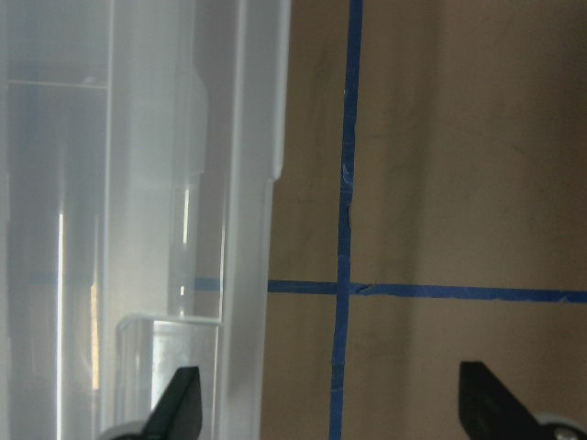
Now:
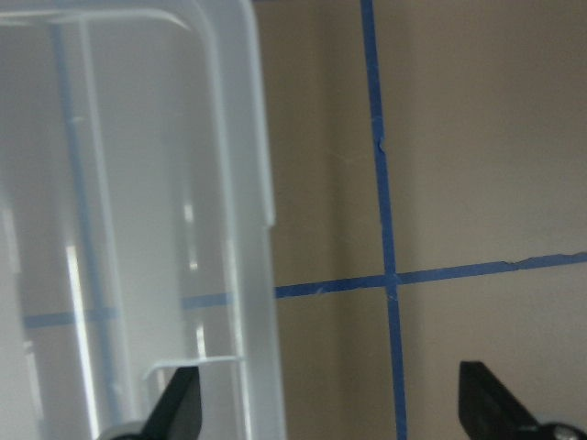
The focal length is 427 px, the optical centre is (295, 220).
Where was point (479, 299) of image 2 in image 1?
out of view
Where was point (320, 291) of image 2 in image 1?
[564, 299]
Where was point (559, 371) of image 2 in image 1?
out of view
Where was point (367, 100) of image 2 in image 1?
out of view
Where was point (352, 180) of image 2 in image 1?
out of view
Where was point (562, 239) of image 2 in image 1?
out of view
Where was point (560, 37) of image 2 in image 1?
out of view
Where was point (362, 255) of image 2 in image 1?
out of view
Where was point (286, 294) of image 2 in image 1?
[528, 298]
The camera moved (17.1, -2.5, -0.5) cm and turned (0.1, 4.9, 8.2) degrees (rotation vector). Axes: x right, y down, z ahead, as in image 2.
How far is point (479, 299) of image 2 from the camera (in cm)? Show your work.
Match in image 1: out of view, so can't triangulate
Depth by eye ≈ 37.7 cm
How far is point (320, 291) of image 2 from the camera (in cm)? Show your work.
Match in image 1: (564, 299)
Lens distortion: small
Without the rotation = (564, 299) rotated by (-0.1, -4.9, -8.2) degrees = (524, 261)
Shift in x = 524 - 320 = 204 px
Pixels from centre = 524 - 295 = 229 px
Depth = (focal length * move right - pixels from centre * move ahead) / shift = (427 * 17.1 - 229 * (-0.5)) / 204 = (7301.7 - (-114.5)) / 204 = 7416.2 / 204 = 36.4 cm
